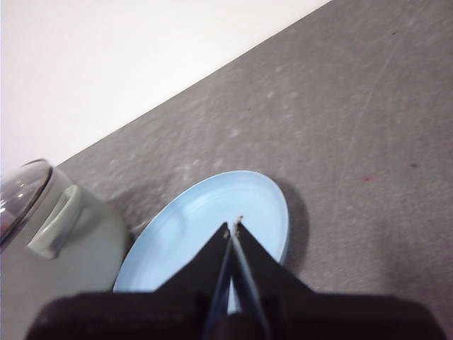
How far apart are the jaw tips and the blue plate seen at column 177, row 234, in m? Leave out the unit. 0.253
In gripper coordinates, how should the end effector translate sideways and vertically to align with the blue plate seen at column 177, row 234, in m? left 0.064, down 0.134
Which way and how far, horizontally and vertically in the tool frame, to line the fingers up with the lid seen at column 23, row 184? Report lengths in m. left 0.268, down 0.095
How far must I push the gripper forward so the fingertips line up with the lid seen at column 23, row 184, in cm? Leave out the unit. 26.3
